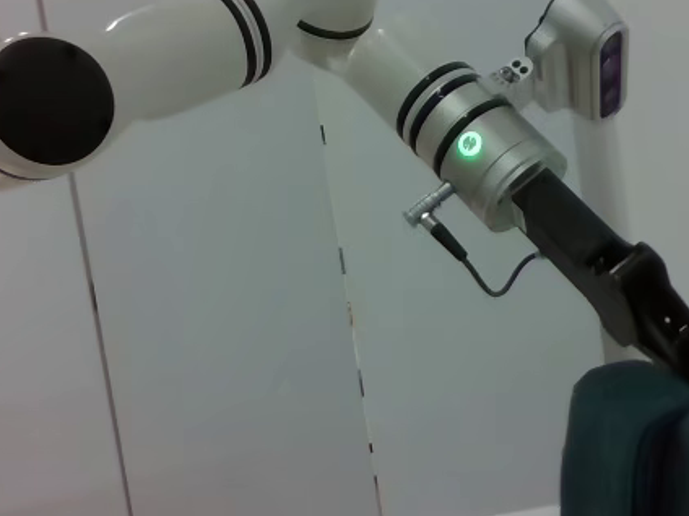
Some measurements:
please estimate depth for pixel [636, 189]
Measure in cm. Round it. 117 centimeters.
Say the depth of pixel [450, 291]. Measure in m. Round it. 1.51 meters.
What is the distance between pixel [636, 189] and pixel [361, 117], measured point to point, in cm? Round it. 48 centimeters.
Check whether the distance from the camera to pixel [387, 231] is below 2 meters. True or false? True.
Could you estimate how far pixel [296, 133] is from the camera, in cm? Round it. 154 centimeters.
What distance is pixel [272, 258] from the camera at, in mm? 1577 millimeters.
